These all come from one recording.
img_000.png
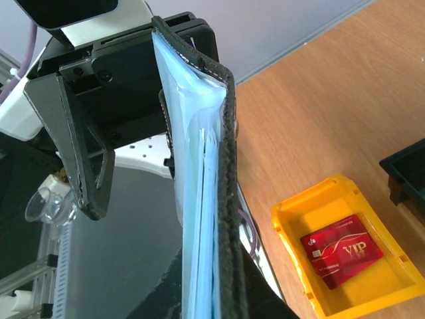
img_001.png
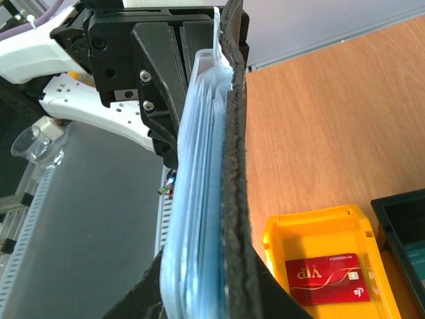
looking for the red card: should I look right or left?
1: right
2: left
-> 1
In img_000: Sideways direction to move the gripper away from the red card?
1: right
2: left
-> 2
